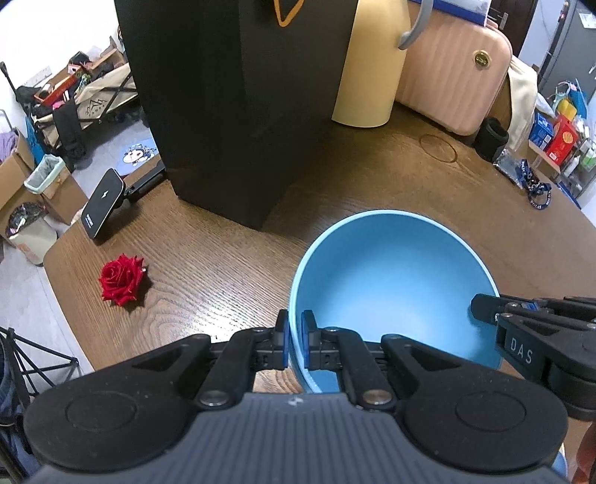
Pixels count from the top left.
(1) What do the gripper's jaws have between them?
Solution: The rim of the blue bowl
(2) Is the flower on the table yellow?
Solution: No, the flower is red.
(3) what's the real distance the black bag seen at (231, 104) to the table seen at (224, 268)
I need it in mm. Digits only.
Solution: 176
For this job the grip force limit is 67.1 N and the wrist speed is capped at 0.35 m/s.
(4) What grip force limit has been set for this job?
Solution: 67.1 N
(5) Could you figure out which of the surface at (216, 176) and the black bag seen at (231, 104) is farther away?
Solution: surface at (216, 176)
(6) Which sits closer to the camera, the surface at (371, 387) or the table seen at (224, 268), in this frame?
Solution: surface at (371, 387)
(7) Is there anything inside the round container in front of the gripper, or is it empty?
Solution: It looks empty
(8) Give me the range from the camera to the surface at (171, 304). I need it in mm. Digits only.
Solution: 274
